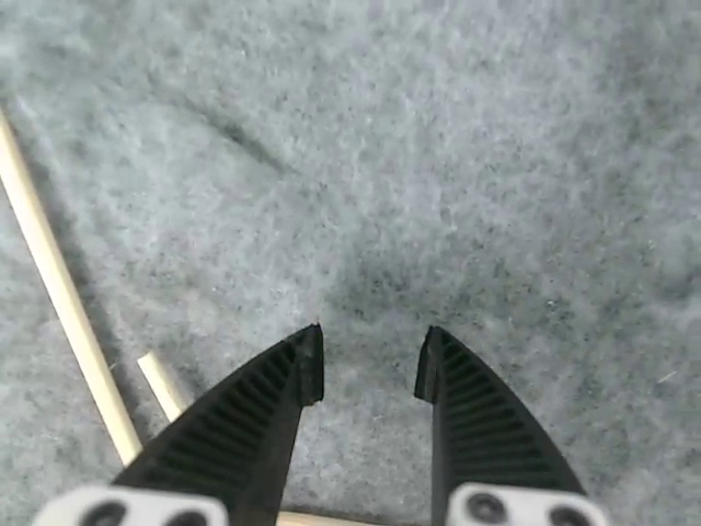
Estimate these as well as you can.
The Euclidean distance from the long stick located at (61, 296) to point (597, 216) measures 138 millimeters.
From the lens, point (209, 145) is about 123 millimeters away.
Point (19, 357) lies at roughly 133 millimeters from the camera.
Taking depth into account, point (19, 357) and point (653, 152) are 173 millimeters apart.
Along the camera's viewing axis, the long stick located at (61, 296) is 127 millimeters out.
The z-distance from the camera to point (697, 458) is 143 millimeters.
